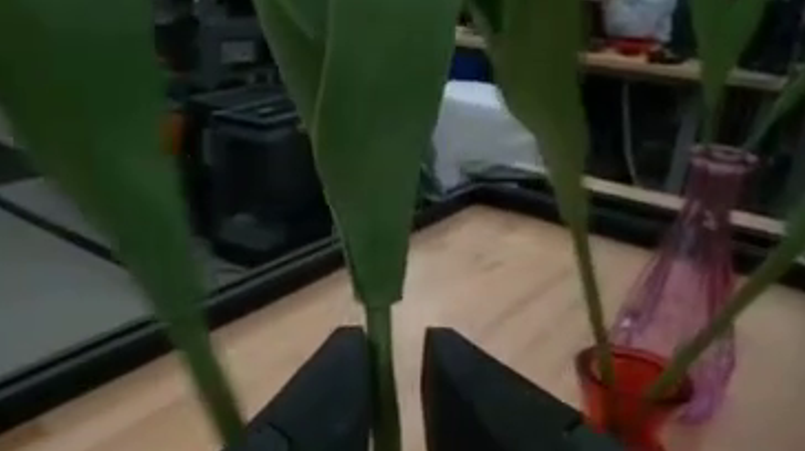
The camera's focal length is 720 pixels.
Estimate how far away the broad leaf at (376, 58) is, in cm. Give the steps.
Physical span ~ 1.7 cm
Opposite edges: (328, 47), (444, 74)
Span in pixels = sqrt((444 - 328)**2 + (74 - 47)**2) = 119 px
Distance = focal length * physical span / span in pixels = 720 * 1.7 / 119 = 10.3 cm
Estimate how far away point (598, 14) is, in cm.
291.6
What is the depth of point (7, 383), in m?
0.367
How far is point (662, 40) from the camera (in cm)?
284.8
